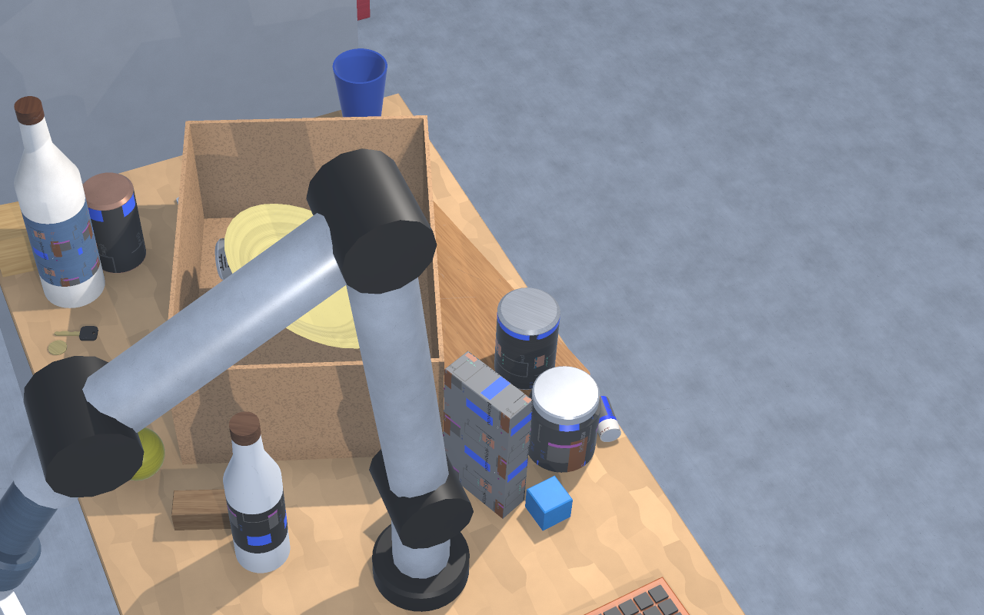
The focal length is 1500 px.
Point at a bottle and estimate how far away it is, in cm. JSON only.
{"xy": [55, 214], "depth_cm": 176.1}
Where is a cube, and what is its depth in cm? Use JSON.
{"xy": [548, 503], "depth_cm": 167.0}
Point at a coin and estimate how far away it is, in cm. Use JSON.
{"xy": [58, 347], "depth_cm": 183.7}
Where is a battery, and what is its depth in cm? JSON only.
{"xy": [608, 422], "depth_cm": 176.1}
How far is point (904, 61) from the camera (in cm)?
345.8
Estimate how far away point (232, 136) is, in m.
1.885
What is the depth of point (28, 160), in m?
1.724
